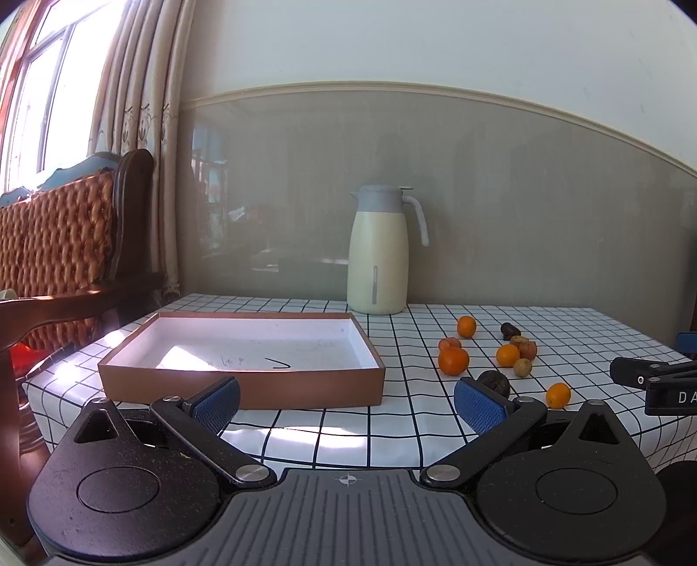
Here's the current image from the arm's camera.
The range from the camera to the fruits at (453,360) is 41.1 centimetres.
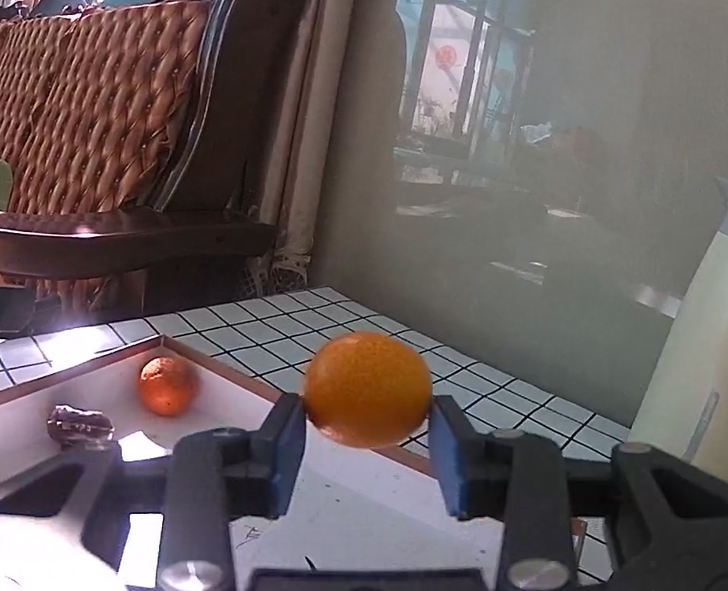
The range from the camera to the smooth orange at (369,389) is 14.0 centimetres.
